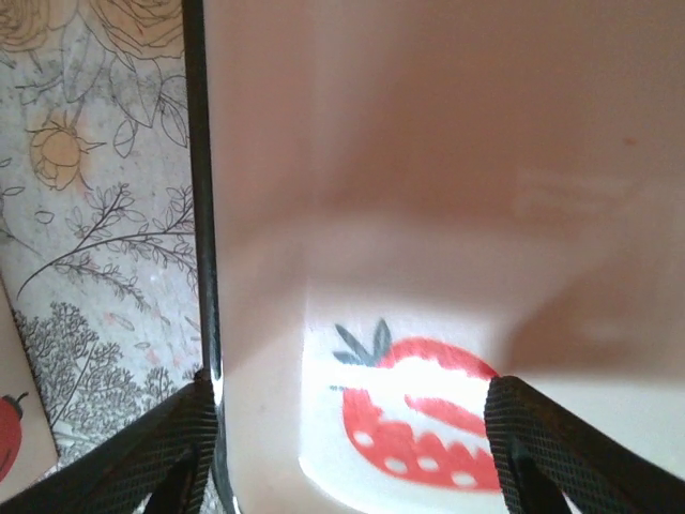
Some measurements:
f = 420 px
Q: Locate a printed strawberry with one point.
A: 428,419
